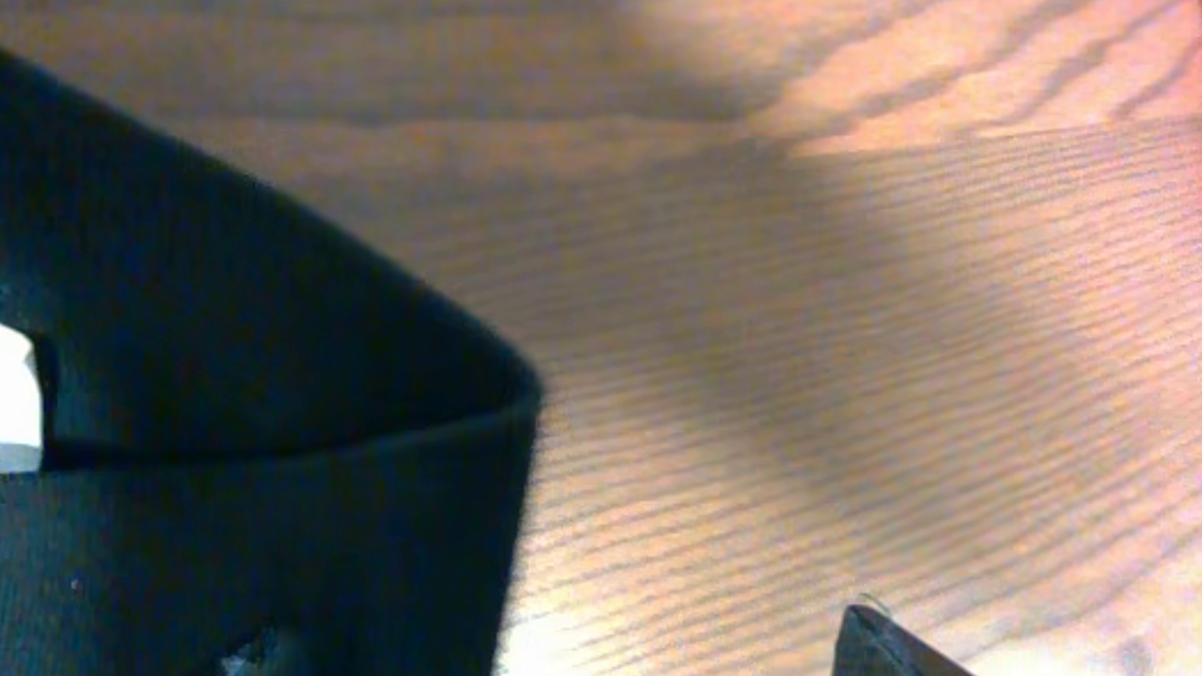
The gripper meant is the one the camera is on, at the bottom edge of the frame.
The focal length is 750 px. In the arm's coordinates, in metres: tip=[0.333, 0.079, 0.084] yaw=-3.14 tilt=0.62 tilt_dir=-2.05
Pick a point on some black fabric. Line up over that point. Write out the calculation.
Black fabric: pixel (325, 389)
Spot straight below the gripper: (445, 579)
Offset right in the picture ≈ -0.031 m
Offset up in the picture ≈ 0.042 m
Picture right, in the arm's axes = (cos(yaw), sin(yaw)) = (cos(-3.14), sin(-3.14)) = (-1.000, -0.002)
Picture up, in the arm's axes = (-sin(yaw), cos(yaw)) = (0.002, -1.000)
Move = offset right · picture right + offset up · picture up = -0.031 · (-1.000, -0.002) + 0.042 · (0.002, -1.000) = (0.031, -0.042) m
Goal = tip + move = (0.333, 0.079) + (0.031, -0.042) = (0.364, 0.037) m
Distance to move = √(0.031² + (-0.042)²) = 0.052 m
Lined up to begin with (within 0.02 m)? 0.052 ≥ 0.02, so no
